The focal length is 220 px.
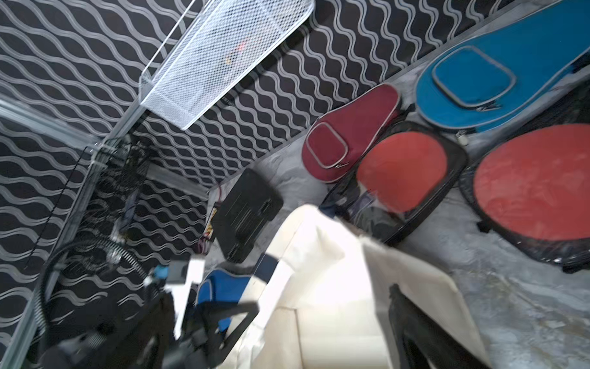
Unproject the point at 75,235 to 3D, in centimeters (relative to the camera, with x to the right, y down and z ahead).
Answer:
(-60.9, 13.1, 57.4)

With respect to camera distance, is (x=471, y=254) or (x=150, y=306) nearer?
(x=150, y=306)

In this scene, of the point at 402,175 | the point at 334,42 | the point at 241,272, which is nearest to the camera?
the point at 402,175

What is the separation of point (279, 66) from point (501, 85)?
0.465 metres

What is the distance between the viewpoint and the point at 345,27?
51.5cm

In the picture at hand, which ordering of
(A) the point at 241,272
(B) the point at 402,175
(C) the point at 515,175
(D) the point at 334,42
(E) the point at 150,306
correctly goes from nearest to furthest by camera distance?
(E) the point at 150,306 → (C) the point at 515,175 → (B) the point at 402,175 → (D) the point at 334,42 → (A) the point at 241,272

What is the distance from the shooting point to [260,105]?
0.660 m

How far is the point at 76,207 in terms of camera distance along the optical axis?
581mm

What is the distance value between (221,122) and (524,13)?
76.9cm

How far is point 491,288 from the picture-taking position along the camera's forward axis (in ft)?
1.132

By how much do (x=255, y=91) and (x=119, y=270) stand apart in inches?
25.50

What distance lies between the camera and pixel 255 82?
0.604m

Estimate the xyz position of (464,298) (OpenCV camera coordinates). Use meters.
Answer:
(0.268, 0.168, 0.358)

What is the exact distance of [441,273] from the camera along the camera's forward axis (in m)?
0.334

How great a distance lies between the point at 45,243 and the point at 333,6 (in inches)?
34.47

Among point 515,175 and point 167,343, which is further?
point 515,175

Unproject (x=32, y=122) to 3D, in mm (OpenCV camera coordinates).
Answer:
(-736, -162, 574)

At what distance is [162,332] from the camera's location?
0.079 m

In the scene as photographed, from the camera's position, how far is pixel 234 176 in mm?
907

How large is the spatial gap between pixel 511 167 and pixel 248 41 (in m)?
0.485

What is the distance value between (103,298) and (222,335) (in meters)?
0.518

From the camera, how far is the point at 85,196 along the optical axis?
0.605 metres

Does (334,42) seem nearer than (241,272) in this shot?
Yes
